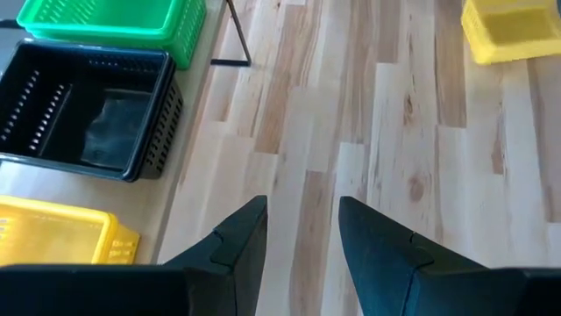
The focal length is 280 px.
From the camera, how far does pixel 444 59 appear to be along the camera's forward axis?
450 millimetres

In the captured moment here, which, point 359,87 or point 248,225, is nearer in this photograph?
point 248,225

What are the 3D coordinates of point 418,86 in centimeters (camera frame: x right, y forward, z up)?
(21.1, 43.9, 11.5)

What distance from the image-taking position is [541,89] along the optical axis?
1.362 ft

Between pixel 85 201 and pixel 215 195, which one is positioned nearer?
pixel 85 201

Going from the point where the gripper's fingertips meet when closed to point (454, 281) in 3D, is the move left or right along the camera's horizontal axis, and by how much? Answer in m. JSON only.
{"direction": "right", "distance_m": 0.019}

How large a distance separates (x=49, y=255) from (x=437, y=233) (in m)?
0.428

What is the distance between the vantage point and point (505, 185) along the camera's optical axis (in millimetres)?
377

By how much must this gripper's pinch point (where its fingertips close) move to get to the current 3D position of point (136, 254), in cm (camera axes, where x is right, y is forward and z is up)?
(-14.1, 14.3, -6.5)

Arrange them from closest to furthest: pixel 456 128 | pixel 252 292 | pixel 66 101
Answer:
1. pixel 252 292
2. pixel 66 101
3. pixel 456 128

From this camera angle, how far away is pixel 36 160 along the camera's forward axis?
23.4 cm

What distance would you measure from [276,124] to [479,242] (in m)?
0.318

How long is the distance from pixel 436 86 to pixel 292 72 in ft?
0.747

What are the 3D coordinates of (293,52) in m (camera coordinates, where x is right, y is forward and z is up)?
(0.018, 0.486, 0.186)

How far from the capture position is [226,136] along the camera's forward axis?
0.447 metres

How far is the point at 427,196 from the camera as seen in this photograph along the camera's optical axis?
1.262 feet

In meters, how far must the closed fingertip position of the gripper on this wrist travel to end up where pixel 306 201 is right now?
0.295

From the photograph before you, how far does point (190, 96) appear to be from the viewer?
0.981ft

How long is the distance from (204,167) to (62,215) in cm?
23.2

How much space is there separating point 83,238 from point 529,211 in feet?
1.680

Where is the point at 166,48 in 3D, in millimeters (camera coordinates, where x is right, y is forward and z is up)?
(-106, 259, 103)

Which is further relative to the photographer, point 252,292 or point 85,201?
point 85,201

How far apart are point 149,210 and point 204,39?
0.640 ft

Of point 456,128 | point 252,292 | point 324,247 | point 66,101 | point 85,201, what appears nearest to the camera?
point 252,292

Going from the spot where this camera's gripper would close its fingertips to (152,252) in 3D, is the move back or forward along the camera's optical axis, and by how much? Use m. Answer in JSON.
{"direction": "forward", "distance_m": 0.143}

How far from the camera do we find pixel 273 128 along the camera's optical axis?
0.443m

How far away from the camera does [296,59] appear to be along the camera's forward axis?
480 millimetres
